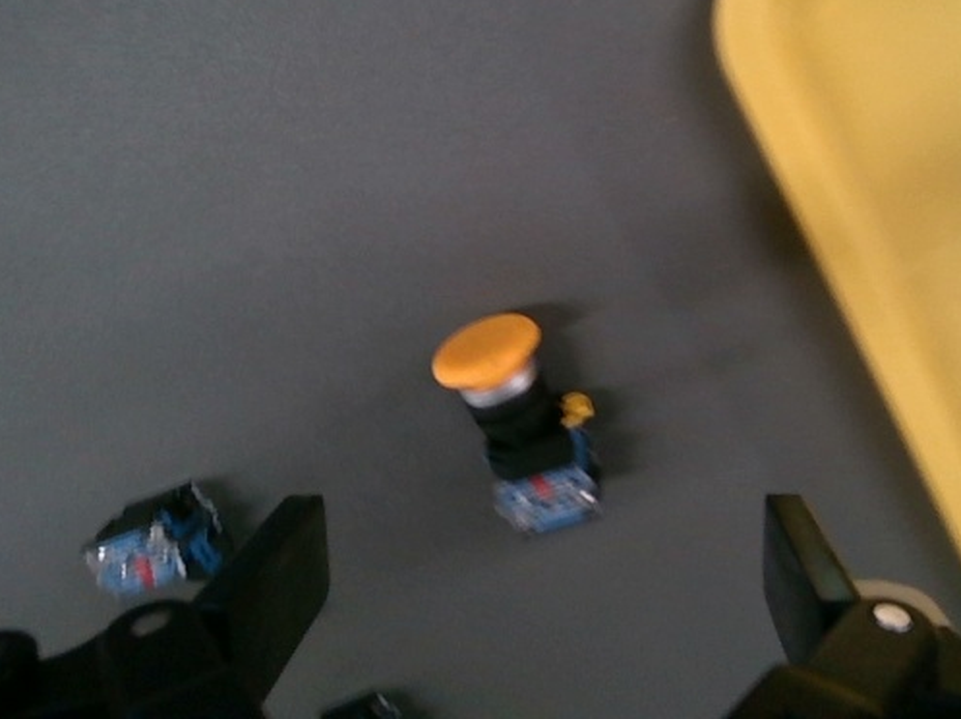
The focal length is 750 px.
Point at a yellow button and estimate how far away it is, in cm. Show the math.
Position in the image: (490, 350)
Endpoints: (436, 376), (539, 331)
Span in the image = sqrt((539 - 436)^2 + (376 - 331)^2) = 112 px
True span: about 3.8 cm
Distance from the camera = focal length * true span / span in the image = 750 * 3.8 / 112 = 25.4 cm
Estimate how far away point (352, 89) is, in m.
0.248
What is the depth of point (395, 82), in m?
0.247
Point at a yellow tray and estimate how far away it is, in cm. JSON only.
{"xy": [954, 22], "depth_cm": 23.7}
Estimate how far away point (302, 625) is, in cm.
13.9
